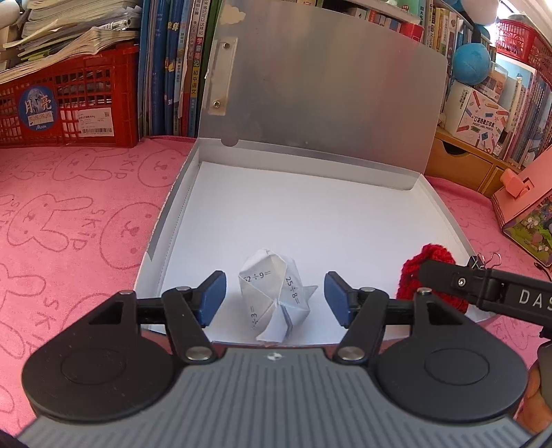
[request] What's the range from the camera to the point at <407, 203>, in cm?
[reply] 31
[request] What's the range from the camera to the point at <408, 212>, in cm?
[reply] 29
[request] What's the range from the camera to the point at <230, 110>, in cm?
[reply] 29
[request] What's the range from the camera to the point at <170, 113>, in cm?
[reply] 31
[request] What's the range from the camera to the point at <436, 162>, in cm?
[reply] 37
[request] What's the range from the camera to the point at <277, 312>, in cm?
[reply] 13
